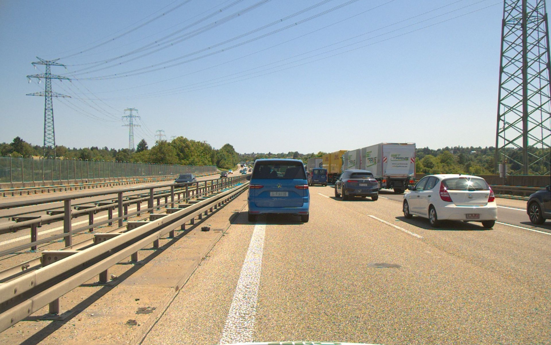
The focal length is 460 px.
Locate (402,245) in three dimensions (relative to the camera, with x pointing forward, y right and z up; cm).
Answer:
(987, 261, -152)

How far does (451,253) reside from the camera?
887 centimetres

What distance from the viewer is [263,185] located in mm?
13348

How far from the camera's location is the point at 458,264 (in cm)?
779

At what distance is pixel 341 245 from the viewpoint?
9691 millimetres

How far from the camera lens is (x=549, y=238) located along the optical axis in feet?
36.3

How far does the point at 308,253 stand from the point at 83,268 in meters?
4.92

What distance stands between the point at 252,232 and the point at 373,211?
8.19 meters

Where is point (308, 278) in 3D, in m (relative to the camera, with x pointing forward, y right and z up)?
(6.72, 0.41, -1.50)

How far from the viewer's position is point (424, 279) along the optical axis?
6739 mm

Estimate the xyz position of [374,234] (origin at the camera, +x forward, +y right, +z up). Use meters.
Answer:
(11.46, 2.34, -1.53)

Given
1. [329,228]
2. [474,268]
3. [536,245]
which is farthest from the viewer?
[329,228]

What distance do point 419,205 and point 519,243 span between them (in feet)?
14.7

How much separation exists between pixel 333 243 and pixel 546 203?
7.80 metres

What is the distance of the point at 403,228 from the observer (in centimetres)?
1296

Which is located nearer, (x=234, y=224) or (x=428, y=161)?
(x=234, y=224)

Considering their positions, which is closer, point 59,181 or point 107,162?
point 59,181

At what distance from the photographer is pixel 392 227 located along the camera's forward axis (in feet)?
42.9

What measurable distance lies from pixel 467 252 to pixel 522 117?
79.9m

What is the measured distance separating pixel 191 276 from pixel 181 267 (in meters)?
0.34

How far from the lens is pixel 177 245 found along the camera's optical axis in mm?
8962

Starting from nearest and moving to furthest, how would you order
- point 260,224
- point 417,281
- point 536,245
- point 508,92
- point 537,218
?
1. point 417,281
2. point 536,245
3. point 260,224
4. point 537,218
5. point 508,92

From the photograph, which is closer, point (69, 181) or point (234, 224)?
point (234, 224)
